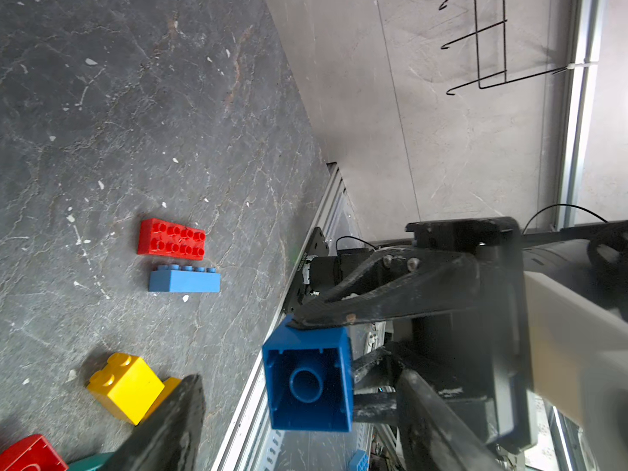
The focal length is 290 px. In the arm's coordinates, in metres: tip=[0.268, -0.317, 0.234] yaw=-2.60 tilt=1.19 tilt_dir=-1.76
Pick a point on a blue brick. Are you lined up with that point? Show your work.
Blue brick: at (307, 357)
Where the gripper would land if lowered straight down: (31, 355)
Gap right in the image ≈ 0.022 m
Gap up in the image ≈ 0.007 m
Image right, in the arm's axes = (cos(yaw), sin(yaw)) = (cos(-2.60), sin(-2.60)) = (-0.857, -0.516)
Image up, in the arm's axes = (-sin(yaw), cos(yaw)) = (0.516, -0.857)
Move = gap right · image right + gap up · image up = 0.022 · (-0.857, -0.516) + 0.007 · (0.516, -0.857) = (-0.015, -0.017) m
New position = tip + move = (0.268, -0.317) + (-0.015, -0.017) = (0.253, -0.334) m
Length of the move = √((-0.015)² + (-0.017)²) = 0.023 m
Lined up (within 0.02 m)? 0.023 ≥ 0.02, so no
